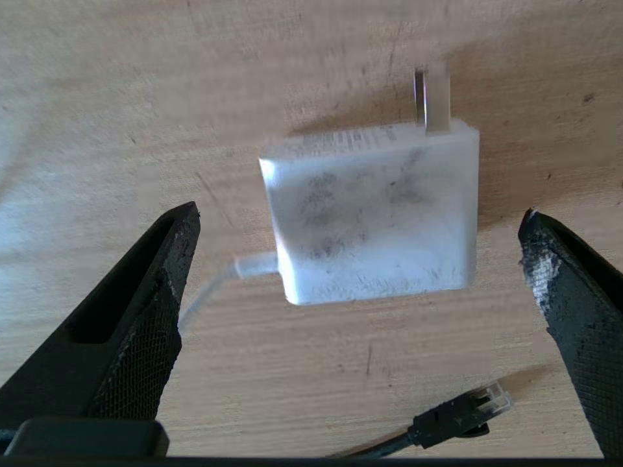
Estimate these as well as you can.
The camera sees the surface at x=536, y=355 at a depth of 17 cm.
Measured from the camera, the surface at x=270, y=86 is 13 cm away.
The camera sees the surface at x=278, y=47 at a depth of 13 cm.
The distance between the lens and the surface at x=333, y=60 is 13 cm.
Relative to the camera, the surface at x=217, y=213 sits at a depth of 15 cm.
